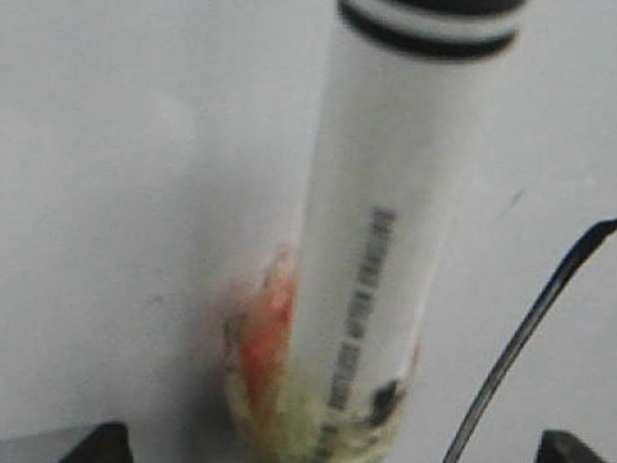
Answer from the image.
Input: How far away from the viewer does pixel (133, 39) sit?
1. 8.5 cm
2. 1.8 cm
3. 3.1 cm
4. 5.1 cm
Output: 1.
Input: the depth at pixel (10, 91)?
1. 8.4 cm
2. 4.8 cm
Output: 1.
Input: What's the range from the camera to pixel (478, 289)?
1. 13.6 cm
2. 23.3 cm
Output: 1.
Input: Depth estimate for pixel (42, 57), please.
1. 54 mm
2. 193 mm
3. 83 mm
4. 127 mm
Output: 3.
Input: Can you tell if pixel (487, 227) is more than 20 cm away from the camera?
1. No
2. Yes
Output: 1.
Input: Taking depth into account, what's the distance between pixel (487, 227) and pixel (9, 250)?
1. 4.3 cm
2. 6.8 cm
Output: 2.
